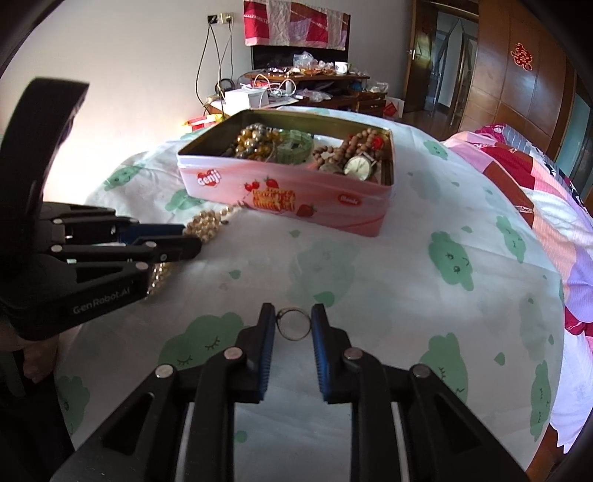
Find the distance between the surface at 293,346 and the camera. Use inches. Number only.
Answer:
5
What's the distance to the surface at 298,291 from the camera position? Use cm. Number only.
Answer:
15
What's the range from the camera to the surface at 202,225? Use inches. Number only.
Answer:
7
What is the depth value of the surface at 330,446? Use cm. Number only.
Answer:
8
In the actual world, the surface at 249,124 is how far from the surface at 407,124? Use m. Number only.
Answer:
2.69
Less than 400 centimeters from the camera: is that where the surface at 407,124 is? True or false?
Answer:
True
